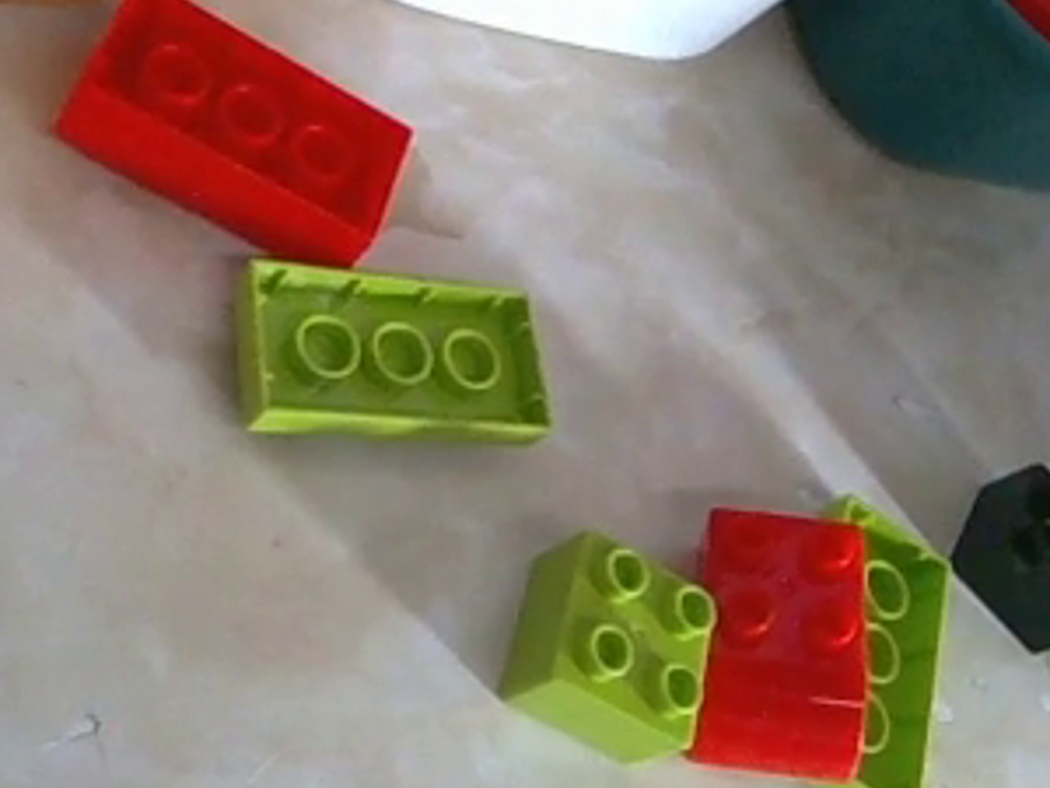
- If y increases upward from the bottom of the image, is the y of the upturned green brick at pixel [393, 355] minus the y of the black cube at pixel [1041, 558] negative or positive?
- Positive.
- Is it true that the red brick at pixel [785, 642] is anywhere but the right half of the image?
- No.
- Which way would a fan aimed from the black cube at pixel [1041, 558] at the small green brick at pixel [614, 649] push the air, right or left as seen by the camera?
- Left.
- Which side edge of the image is the red brick at pixel [785, 642] not nearer to than the upturned green brick at pixel [393, 355], left or right?
- Left.
- Suppose the upturned green brick at pixel [393, 355] is pushed on its right side, camera view. Does it slide toward the black cube at pixel [1041, 558]?
- No.
- With y growing downward, would a filter keeping objects whose y is smaller than the y of the upturned green brick at pixel [393, 355] keep the black cube at pixel [1041, 558]?
- No.
